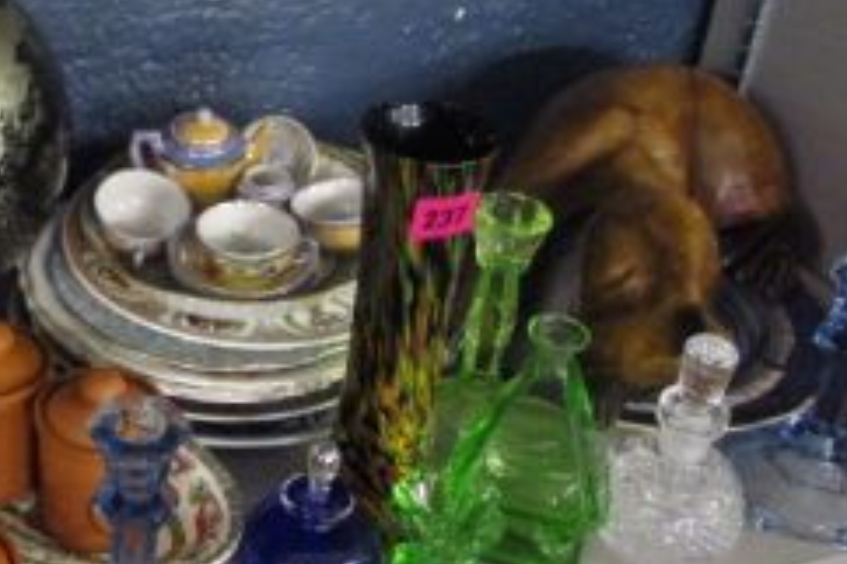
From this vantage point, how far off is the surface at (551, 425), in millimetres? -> Close to 1409 mm.
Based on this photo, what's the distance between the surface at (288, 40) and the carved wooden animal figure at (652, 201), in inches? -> About 10.8 in, straight-line.
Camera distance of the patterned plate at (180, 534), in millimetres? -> That's 1367 mm.
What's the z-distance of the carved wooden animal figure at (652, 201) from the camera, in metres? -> Maybe 1.502 m.
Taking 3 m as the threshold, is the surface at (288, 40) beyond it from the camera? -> No
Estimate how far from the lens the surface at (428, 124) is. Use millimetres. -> I'd say 1303 mm.
